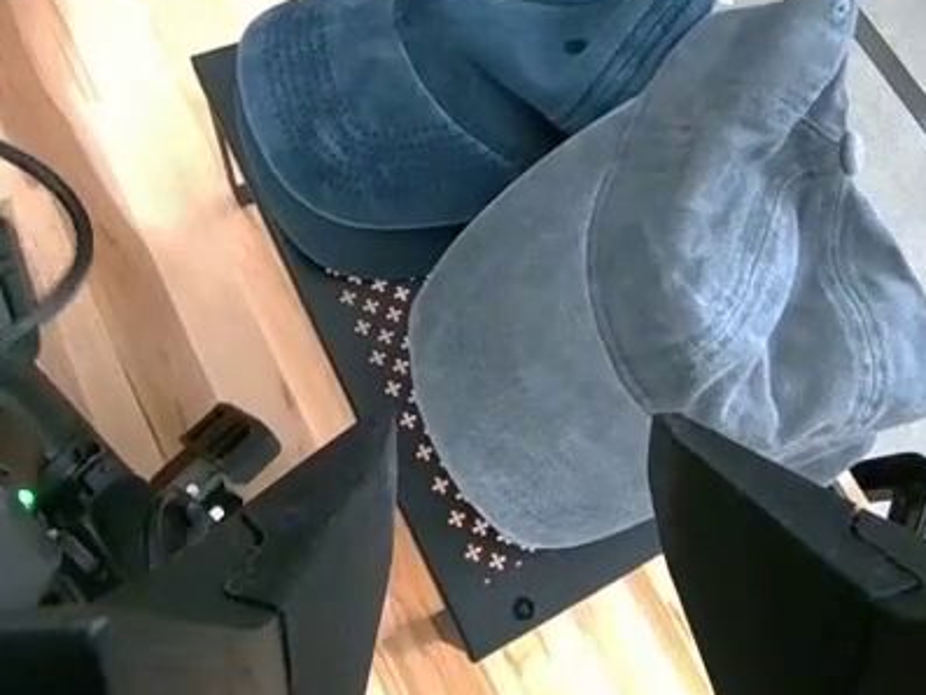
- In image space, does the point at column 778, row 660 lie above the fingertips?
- no
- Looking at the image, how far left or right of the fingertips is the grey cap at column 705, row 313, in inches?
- right 2.8 inches
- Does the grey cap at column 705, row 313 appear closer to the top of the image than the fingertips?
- yes
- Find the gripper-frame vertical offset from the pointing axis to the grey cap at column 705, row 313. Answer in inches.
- down 1.3 inches
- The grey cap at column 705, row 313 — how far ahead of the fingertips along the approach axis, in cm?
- 14.3 centimetres
